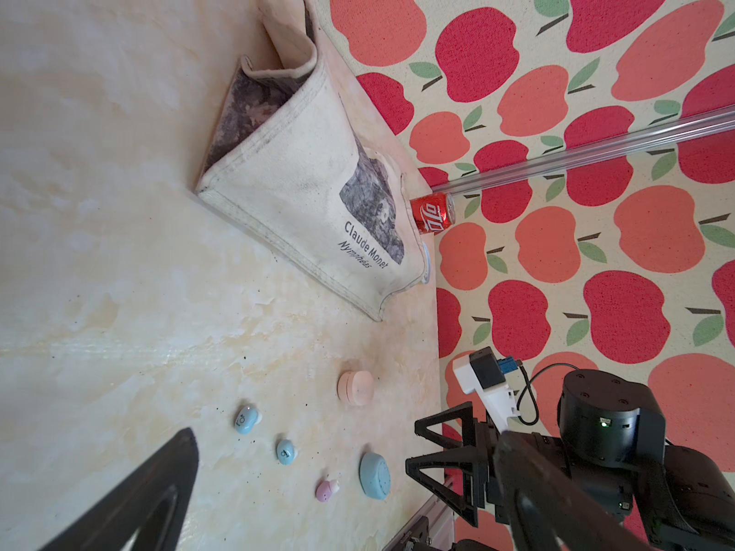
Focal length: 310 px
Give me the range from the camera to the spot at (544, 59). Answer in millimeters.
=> around 591 millimeters
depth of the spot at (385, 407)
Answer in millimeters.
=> around 514 millimeters
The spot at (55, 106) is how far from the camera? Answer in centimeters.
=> around 17.3 centimeters
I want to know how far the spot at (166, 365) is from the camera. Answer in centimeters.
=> around 21.6 centimeters
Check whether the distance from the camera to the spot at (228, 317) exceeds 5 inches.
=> yes
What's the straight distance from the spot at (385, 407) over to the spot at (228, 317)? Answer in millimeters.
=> around 335 millimeters
